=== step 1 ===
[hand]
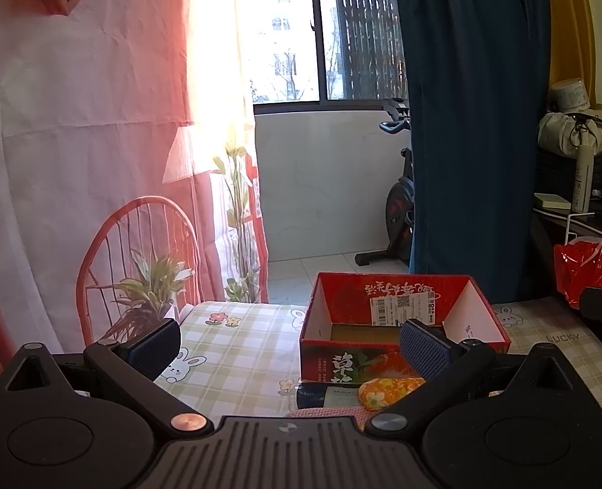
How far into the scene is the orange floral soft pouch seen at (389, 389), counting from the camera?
Approximately 0.368 m
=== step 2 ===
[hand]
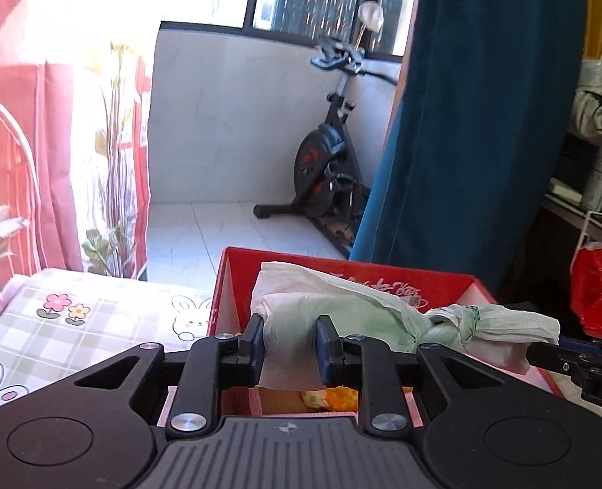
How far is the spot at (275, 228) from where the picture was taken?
Approximately 1.834 m
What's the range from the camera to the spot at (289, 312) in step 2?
Approximately 0.141 m
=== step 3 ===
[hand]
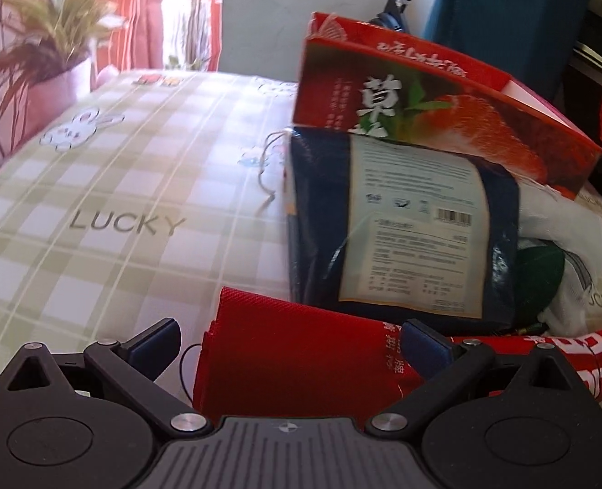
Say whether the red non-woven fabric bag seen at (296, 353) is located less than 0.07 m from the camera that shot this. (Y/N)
N
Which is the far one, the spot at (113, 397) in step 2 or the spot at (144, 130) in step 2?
The spot at (144, 130) in step 2
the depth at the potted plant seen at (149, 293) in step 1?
Approximately 0.619 m
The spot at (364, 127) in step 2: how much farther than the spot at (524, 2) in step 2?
Approximately 1.292 m
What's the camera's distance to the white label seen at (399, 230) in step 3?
Approximately 0.182 m
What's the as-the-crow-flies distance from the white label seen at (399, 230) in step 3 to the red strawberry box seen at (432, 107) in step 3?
Approximately 0.117 m
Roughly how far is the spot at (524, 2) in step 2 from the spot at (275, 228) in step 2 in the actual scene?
Approximately 1.618 m
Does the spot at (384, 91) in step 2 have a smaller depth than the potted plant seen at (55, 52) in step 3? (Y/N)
N
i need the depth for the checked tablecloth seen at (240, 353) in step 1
Approximately 0.624 m
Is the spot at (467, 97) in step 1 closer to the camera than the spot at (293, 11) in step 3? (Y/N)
Y
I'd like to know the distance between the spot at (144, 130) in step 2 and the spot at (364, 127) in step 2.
Approximately 1.098 m
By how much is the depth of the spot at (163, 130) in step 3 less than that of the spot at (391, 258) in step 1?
1.883 m
